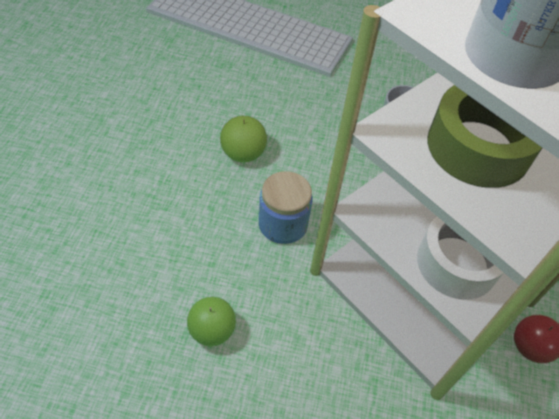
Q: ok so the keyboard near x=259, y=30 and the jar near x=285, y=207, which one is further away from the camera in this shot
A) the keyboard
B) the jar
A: A
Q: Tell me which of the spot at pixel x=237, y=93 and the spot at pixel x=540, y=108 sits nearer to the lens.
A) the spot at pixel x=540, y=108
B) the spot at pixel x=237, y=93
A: A
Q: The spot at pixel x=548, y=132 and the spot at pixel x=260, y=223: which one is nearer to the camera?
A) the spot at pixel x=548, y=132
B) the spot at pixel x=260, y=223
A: A
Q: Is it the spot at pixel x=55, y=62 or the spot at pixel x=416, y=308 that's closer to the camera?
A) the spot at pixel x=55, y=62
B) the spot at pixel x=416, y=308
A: B
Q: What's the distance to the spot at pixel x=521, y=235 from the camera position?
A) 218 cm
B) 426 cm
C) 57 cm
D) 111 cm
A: C
